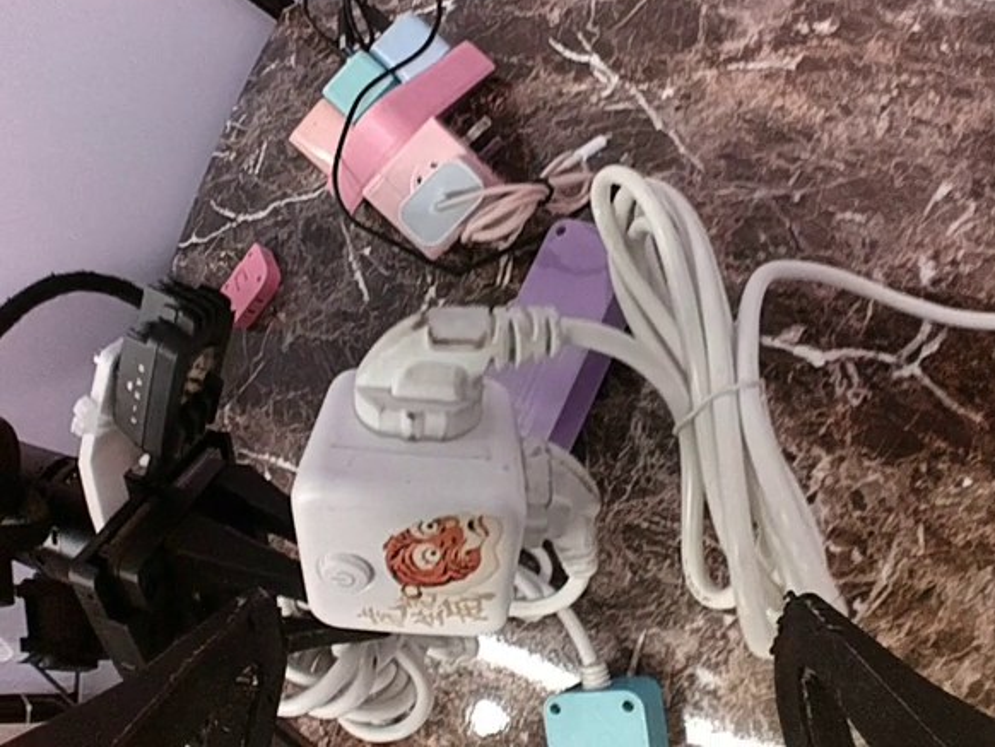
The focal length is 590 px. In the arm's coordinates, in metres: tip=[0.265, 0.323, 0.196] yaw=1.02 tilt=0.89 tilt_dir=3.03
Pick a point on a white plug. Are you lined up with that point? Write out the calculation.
White plug: at (448, 375)
Where the gripper would land if lowered vertically: (719, 565)
Error right in the image ≈ -0.033 m
Error up in the image ≈ 0.056 m
Image right, in the arm's axes = (cos(yaw), sin(yaw)) = (cos(1.02), sin(1.02)) = (0.523, 0.852)
Image up, in the arm's axes = (-sin(yaw), cos(yaw)) = (-0.852, 0.523)
Move = error right · image right + error up · image up = -0.033 · (0.523, 0.852) + 0.056 · (-0.852, 0.523) = (-0.065, 0.001) m
Goal = tip + move = (0.265, 0.323) + (-0.065, 0.001) = (0.200, 0.324) m
Distance to move = √((-0.065)² + 0.001²) = 0.065 m
Lined up (within 0.02 m)? 0.065 ≥ 0.02, so no
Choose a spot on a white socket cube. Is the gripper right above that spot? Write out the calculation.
White socket cube: at (411, 508)
Where the gripper would land if lowered vertically: (719, 565)
Error right in the image ≈ -0.039 m
Error up in the image ≈ 0.023 m
Image right, in the arm's axes = (cos(yaw), sin(yaw)) = (cos(1.02), sin(1.02)) = (0.523, 0.852)
Image up, in the arm's axes = (-sin(yaw), cos(yaw)) = (-0.852, 0.523)
Move = error right · image right + error up · image up = -0.039 · (0.523, 0.852) + 0.023 · (-0.852, 0.523) = (-0.040, -0.021) m
Goal = tip + move = (0.265, 0.323) + (-0.040, -0.021) = (0.225, 0.302) m
Distance to move = √((-0.040)² + (-0.021)²) = 0.045 m
Lined up (within 0.02 m)? 0.045 ≥ 0.02, so no
